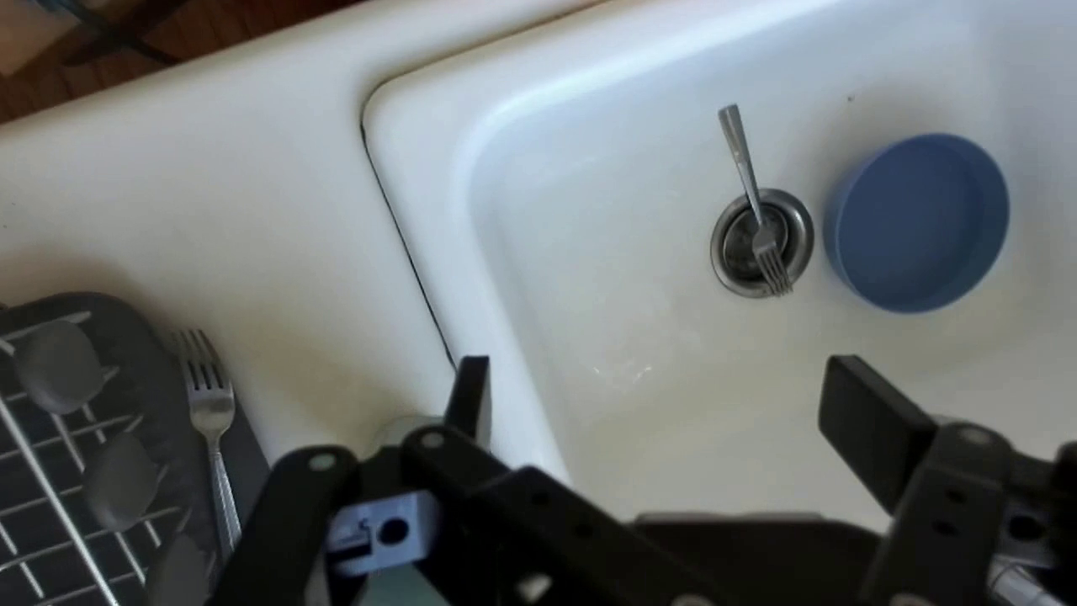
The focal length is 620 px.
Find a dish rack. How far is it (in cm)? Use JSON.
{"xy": [51, 497], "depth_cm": 32.8}
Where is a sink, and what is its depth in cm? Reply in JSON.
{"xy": [590, 252], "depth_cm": 54.5}
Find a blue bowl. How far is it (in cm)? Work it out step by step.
Pixel: (922, 222)
Edges: (872, 156), (967, 291)
Apparent span = sqrt((967 - 872)**2 + (291 - 156)**2) = 165 px
Actual span ~ 16.5 cm
Depth = focal length * actual span / apparent span = 620 * 16.5 / 165 = 62.0 cm
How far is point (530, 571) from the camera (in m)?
0.09
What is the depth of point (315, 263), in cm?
39.0
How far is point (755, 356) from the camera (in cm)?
59.1
